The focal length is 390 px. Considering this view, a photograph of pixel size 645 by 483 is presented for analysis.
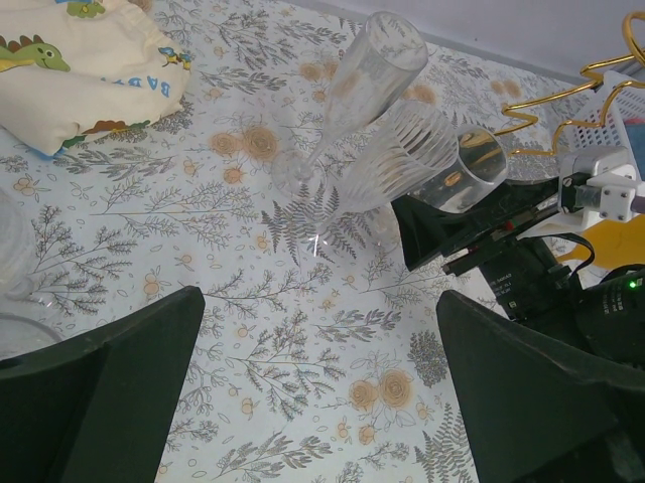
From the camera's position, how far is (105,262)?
35.1cm

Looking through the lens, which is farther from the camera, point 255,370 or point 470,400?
point 255,370

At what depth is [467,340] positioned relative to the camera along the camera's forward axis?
0.119m

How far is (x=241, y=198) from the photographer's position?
0.423 meters

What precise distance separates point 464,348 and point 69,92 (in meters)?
0.368

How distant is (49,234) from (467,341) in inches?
14.27

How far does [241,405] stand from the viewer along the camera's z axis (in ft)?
1.176

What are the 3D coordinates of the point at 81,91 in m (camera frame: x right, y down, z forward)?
(-0.209, -0.134, 0.332)

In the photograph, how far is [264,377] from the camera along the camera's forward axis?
14.71 inches

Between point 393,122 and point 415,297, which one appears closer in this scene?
point 393,122

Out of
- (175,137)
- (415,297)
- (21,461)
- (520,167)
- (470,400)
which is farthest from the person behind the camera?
(520,167)

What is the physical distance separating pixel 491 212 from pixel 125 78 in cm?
34.6

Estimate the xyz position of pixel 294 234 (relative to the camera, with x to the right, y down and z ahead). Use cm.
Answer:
(-3.3, -1.3, 43.4)

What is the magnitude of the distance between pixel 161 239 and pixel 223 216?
6.5 cm

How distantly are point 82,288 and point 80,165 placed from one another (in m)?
0.119

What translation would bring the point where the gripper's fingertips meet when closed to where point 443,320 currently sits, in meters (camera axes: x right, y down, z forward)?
(0.047, 0.008, -0.007)

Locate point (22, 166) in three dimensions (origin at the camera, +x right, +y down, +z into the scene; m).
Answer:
(-0.272, -0.072, 0.348)

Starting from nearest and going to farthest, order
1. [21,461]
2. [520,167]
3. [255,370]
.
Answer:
1. [21,461]
2. [255,370]
3. [520,167]

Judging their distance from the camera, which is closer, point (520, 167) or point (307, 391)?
point (307, 391)

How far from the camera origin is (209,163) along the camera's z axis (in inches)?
16.55

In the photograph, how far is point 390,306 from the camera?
454 mm

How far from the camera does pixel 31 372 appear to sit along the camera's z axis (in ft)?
0.221

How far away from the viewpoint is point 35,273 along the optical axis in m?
0.327

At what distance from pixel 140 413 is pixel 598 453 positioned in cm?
10.1

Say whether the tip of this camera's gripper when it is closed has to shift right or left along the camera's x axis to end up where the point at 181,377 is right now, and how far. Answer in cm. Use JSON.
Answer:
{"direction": "left", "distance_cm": 4.4}

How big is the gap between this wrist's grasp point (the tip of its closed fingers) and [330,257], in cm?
29.4

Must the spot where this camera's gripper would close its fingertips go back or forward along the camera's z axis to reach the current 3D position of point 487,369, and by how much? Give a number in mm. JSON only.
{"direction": "back", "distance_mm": 44}
